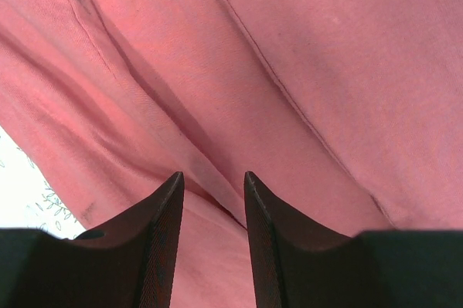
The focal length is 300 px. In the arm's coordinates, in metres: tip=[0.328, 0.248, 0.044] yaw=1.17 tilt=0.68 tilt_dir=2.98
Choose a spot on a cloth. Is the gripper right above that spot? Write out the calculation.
Cloth: pixel (302, 69)
Where the gripper would land: (221, 162)
Gap right in the image ~ 0.041 m
Gap up in the image ~ 0.052 m
Image right, in the arm's axes = (cos(yaw), sin(yaw)) = (cos(1.17), sin(1.17)) = (0.390, 0.921)
Image up, in the arm's axes = (-sin(yaw), cos(yaw)) = (-0.921, 0.390)
Move = gap right * image right + gap up * image up = 0.041 * (0.390, 0.921) + 0.052 * (-0.921, 0.390) = (-0.032, 0.058) m
Goal = tip + move = (0.328, 0.248) + (-0.032, 0.058) = (0.296, 0.306) m
Length of the move = sqrt((-0.032)**2 + 0.058**2) = 0.066 m
Lined up (within 0.02 m)? 0.066 >= 0.02, so no
